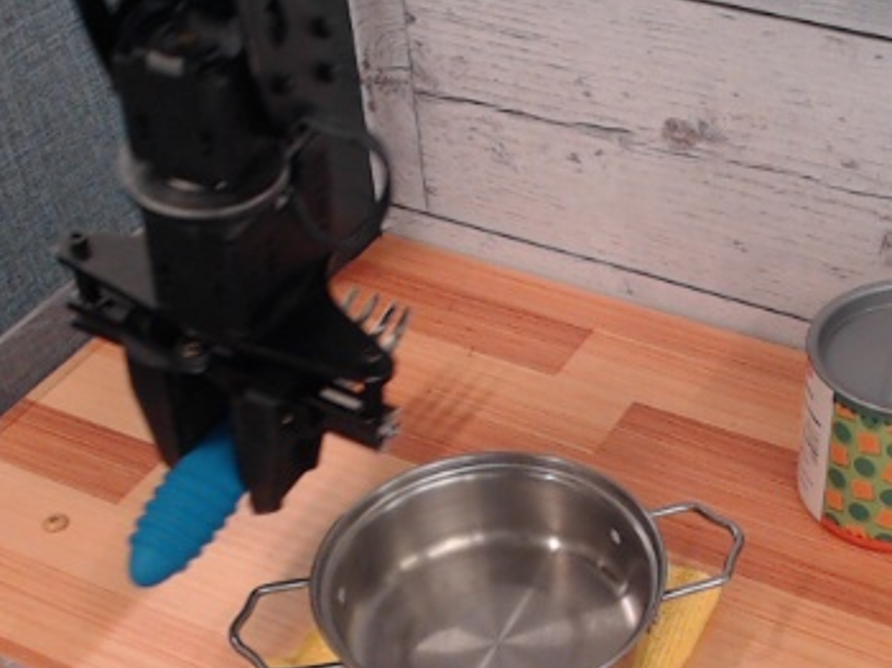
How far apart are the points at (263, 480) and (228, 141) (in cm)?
11.1
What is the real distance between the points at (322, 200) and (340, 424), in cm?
6.0
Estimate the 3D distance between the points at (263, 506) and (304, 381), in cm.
5.0
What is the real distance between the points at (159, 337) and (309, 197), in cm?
5.9
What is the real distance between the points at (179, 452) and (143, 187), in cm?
9.9
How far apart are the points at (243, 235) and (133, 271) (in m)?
0.054
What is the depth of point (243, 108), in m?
0.362
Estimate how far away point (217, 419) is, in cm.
47.0
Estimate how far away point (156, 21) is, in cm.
36.2
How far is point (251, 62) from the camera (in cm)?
34.5
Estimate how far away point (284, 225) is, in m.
0.404
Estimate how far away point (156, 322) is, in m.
0.427
